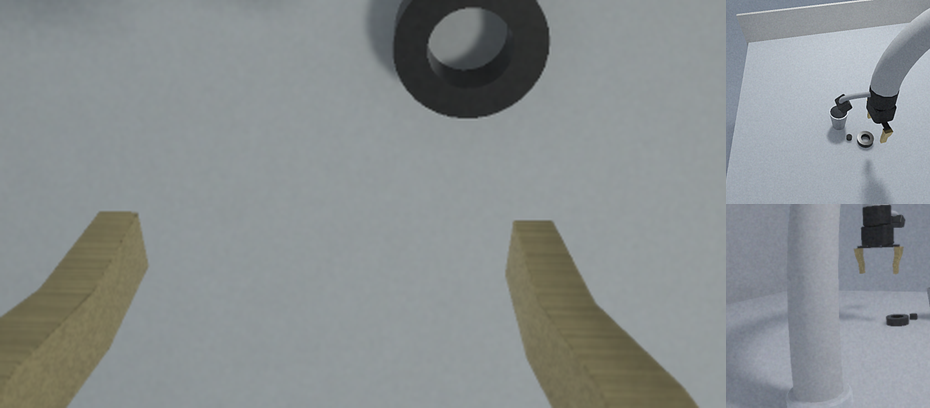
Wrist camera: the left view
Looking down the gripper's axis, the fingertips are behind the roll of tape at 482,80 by 4.5 inches.
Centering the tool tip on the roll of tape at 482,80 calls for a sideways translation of 2.1 inches to the right.
